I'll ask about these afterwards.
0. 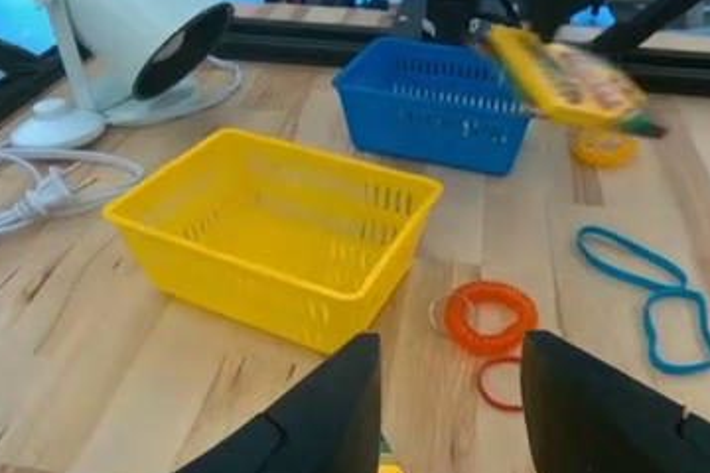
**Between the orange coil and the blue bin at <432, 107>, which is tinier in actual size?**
the orange coil

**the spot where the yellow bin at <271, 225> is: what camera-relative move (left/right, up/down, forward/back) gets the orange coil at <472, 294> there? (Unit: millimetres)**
left 126 mm, then up 42 mm, then forward 48 mm

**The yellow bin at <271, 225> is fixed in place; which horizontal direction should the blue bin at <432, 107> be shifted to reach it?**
left

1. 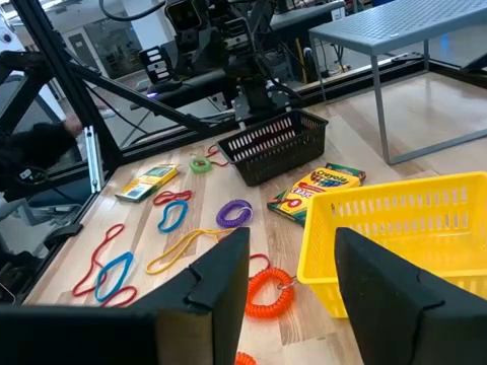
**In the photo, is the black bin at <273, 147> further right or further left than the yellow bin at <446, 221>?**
left

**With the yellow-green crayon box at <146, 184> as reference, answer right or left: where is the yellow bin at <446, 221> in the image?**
right

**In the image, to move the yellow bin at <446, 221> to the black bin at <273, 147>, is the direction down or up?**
up

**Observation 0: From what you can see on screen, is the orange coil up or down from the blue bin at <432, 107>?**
down

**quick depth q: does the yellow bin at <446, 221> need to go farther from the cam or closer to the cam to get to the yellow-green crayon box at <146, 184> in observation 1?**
farther

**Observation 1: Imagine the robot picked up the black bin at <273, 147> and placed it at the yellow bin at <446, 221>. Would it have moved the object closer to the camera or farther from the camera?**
closer

